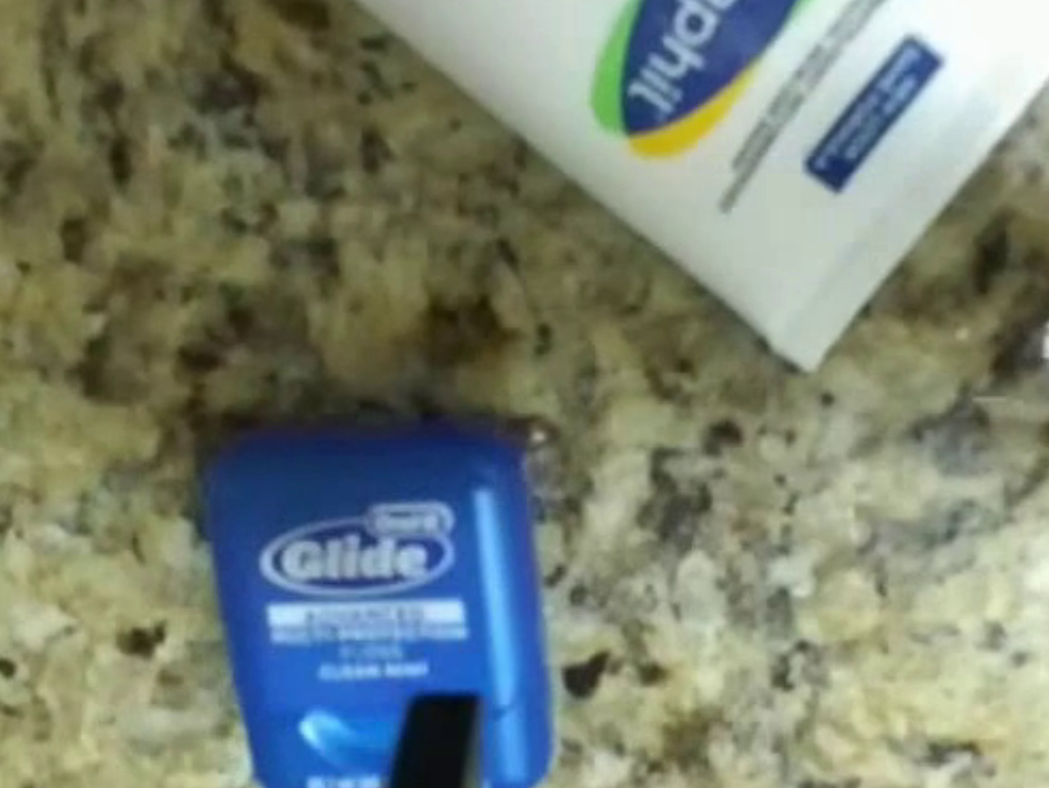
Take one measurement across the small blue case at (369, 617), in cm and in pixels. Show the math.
True size ≈ 4.1 cm
Opposite edges: (225, 632), (541, 601)
Apparent size = √((541 − 225)² + (632 − 601)²) = 318 px
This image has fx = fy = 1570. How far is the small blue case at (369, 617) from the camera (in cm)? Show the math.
Distance from the camera = focal length × true size / apparent size = 1570 × 4.1 / 318 = 20.2 cm
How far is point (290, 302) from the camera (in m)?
0.199
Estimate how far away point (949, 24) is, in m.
0.174
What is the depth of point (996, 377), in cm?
19.8
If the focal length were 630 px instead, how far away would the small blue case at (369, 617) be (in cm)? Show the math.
Distance from the camera = focal length × true size / apparent size = 630 × 4.1 / 318 = 8.1 cm
